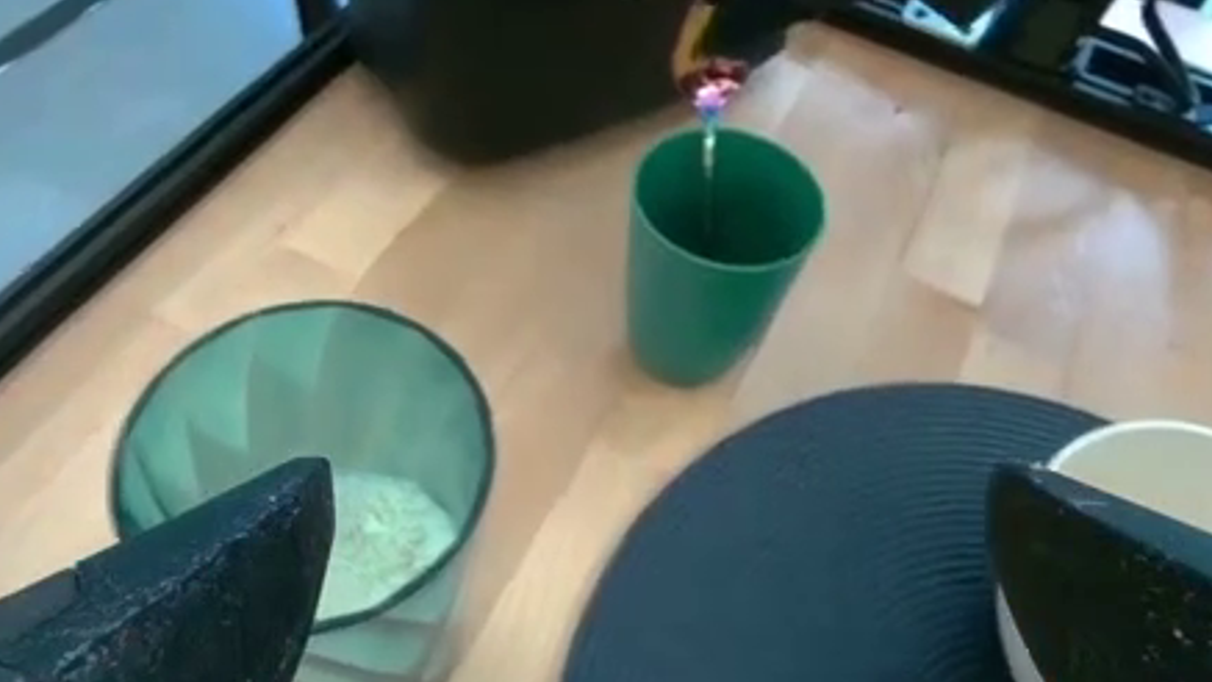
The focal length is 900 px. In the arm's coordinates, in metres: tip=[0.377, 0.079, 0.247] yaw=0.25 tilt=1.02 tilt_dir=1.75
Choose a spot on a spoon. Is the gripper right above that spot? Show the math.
Spoon: pixel (711, 156)
Spot straight below the gripper: below the picture
Offset right in the picture ~ 0.066 m
Offset up in the picture ~ 0.245 m
Picture right, in the arm's axes = (cos(yaw), sin(yaw)) = (cos(0.25), sin(0.25)) = (0.969, 0.247)
Picture up, in the arm's axes = (-sin(yaw), cos(yaw)) = (-0.247, 0.969)
Move = offset right * picture right + offset up * picture up = 0.066 * (0.969, 0.247) + 0.245 * (-0.247, 0.969) = (0.003, 0.254) m
New position = tip + move = (0.377, 0.079) + (0.003, 0.254) = (0.380, 0.333) m
Length of the move = sqrt(0.003**2 + 0.254**2) = 0.254 m
Lined up (within 0.02 m)? 0.254 >= 0.02, so no
